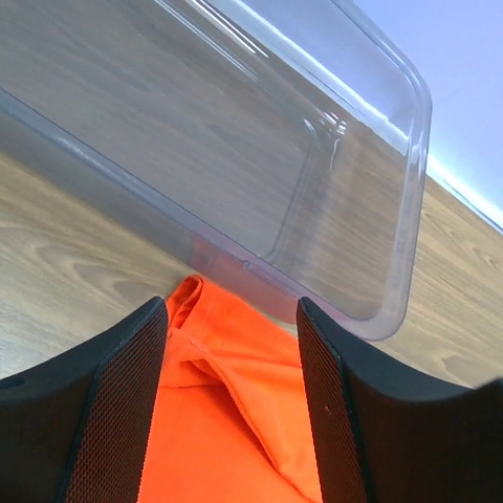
L/R offset to the orange fabric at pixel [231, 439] from the tips (cm)? Answer: 0.5 left
Depth to the orange fabric, please. Answer in cm. Answer: 27.6
